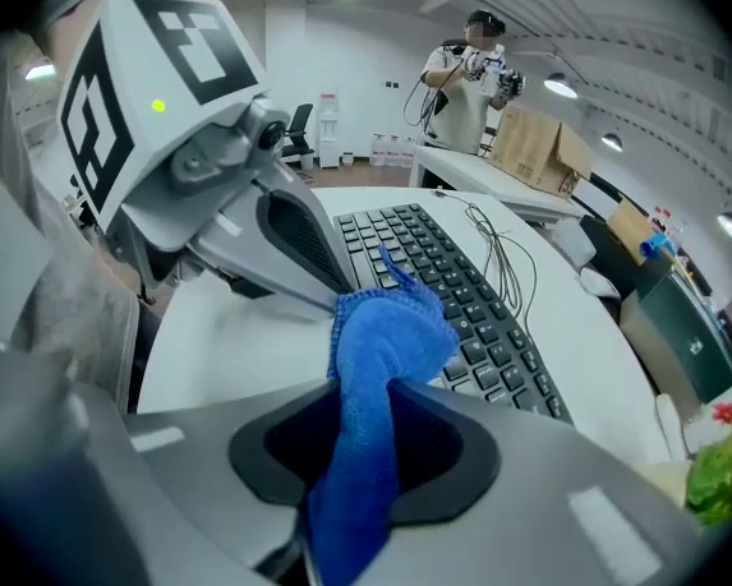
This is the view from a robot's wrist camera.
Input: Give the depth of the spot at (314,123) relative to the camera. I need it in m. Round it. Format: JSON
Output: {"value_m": 2.26}
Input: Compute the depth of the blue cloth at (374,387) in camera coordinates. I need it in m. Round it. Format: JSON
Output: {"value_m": 0.10}
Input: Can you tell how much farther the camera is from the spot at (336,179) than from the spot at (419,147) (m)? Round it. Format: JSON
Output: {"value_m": 1.62}
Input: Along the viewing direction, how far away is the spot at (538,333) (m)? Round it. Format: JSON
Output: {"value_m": 0.16}
